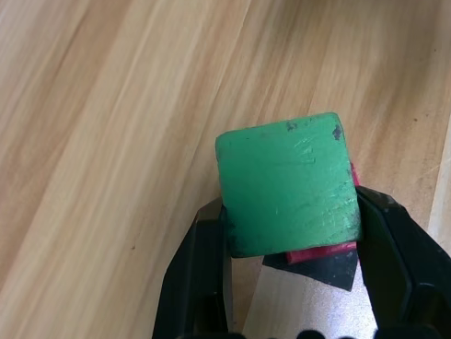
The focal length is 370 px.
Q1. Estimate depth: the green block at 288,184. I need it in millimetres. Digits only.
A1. 116

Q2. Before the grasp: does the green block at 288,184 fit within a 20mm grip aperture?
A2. No.

